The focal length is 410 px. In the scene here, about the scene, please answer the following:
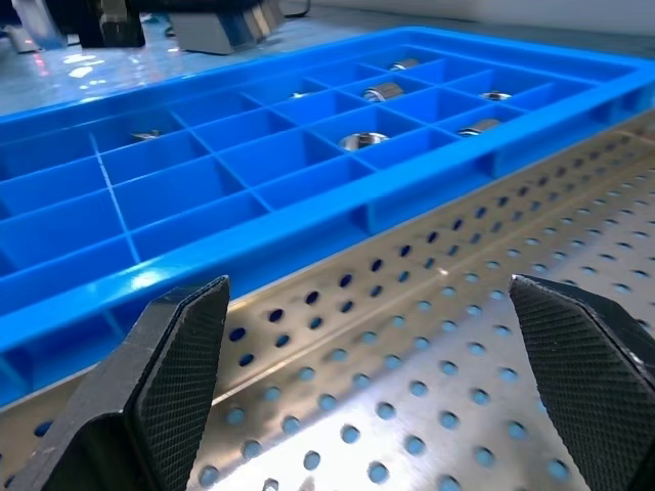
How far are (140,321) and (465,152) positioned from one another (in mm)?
144

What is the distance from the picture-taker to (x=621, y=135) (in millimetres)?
226

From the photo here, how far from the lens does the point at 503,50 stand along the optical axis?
0.304 m

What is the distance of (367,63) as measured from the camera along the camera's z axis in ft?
1.205

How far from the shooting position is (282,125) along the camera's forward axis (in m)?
0.261

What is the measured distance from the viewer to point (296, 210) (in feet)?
0.470

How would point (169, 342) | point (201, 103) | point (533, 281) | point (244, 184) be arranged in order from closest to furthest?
point (169, 342) < point (533, 281) < point (244, 184) < point (201, 103)

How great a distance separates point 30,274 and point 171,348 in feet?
0.390

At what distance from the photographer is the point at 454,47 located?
0.348 m

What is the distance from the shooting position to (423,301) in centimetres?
18.3

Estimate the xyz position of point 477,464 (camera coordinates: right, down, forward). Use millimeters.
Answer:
(50, 70, 127)

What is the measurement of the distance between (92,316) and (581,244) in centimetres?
22.1

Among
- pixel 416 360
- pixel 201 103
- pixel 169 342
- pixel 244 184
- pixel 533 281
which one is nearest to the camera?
pixel 169 342

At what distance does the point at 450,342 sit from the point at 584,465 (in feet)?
0.303

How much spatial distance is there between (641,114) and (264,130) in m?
0.227

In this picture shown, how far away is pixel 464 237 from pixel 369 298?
5.6 cm

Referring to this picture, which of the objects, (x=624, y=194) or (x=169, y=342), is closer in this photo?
(x=169, y=342)

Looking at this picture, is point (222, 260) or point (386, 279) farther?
point (386, 279)

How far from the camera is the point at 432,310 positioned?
0.178 m

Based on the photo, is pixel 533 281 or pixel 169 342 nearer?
pixel 169 342

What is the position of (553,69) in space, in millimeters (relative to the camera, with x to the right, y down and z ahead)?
(162, -121, 276)

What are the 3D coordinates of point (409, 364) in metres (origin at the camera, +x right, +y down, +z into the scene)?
(0.036, 0.047, 0.158)

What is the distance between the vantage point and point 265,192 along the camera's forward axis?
7.61 inches
